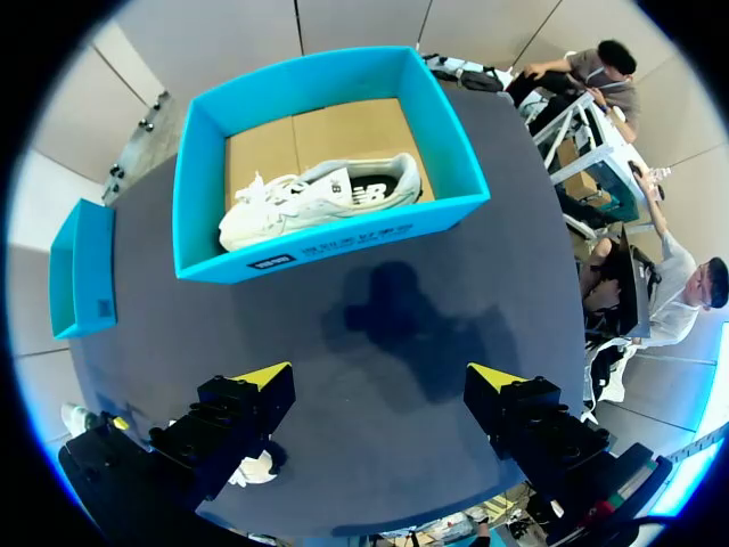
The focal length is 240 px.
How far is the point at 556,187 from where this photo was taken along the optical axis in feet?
3.090

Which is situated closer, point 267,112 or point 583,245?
point 267,112

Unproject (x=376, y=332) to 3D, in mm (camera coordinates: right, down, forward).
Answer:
(-6, 78, 359)

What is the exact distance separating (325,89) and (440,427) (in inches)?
24.93

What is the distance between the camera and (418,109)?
0.318 meters

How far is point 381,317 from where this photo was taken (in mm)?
361

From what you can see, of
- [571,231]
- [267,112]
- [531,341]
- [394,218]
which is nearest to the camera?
[394,218]

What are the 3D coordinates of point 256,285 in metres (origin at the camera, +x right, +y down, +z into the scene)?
(-0.195, 0.008, 0.344)

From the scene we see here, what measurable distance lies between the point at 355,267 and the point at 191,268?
232 mm

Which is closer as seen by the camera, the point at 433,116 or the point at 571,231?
the point at 433,116

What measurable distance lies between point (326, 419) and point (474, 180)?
41.2 cm

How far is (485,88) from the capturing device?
1228 millimetres

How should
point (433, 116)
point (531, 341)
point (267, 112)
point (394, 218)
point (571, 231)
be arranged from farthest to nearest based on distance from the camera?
point (571, 231), point (531, 341), point (267, 112), point (433, 116), point (394, 218)

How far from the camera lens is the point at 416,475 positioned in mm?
349

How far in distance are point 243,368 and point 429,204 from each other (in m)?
0.373

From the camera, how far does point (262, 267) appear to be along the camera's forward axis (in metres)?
0.290

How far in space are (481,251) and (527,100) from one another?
1936 mm

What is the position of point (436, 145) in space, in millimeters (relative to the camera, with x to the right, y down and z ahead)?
(84, -200, 308)

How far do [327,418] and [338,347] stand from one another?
13.0cm

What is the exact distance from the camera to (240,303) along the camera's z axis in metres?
0.340

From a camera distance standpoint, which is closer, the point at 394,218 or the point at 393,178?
the point at 394,218

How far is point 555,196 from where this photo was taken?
1.350ft

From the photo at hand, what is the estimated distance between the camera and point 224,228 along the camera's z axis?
0.279 meters
